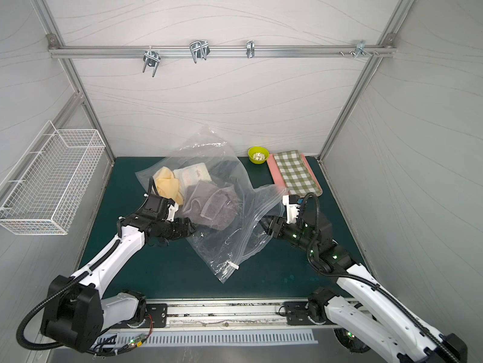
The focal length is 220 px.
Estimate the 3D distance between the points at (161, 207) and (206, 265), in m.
0.31
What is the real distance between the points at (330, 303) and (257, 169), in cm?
70.3
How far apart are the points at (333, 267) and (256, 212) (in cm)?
26.3
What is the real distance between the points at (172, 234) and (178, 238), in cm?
2.4
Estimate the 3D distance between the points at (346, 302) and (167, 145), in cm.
99.4
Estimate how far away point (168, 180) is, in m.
1.11
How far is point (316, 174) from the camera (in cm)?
115.7
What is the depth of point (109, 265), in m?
0.47
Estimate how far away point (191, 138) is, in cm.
118.1
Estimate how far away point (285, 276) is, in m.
0.84
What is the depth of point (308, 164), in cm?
119.7
